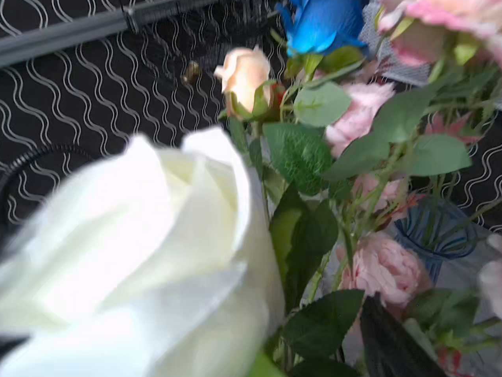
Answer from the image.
[request] How far does the hand have to reach forward to get level with the blue bloom at x=326, y=28? (in millimetres)
[reply] 120 millimetres.
[request] With a tolerance of 50 millimetres, is the gripper pointed at the blue bloom at x=326, y=28? Return a boolean.
[reply] False
